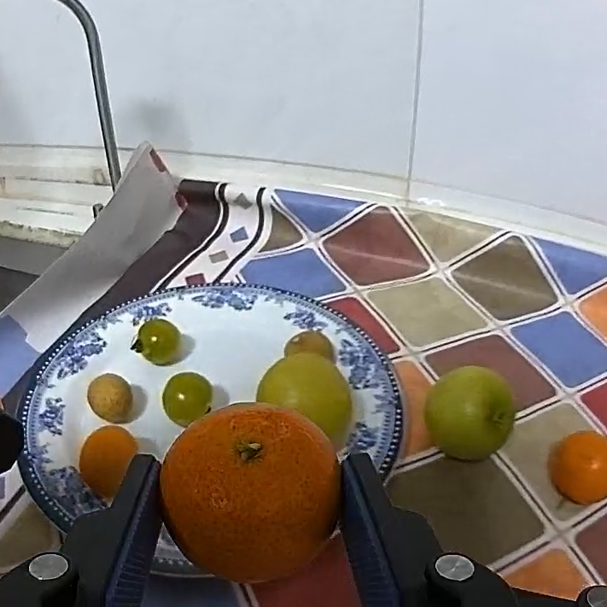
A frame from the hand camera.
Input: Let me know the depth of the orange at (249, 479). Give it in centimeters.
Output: 10.5 cm or so.
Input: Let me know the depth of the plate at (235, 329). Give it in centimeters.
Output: 35.2 cm or so.
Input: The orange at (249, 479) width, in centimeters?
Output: Approximately 3.9 cm.
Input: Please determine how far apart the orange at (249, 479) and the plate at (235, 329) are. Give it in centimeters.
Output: That's roughly 24.9 cm.
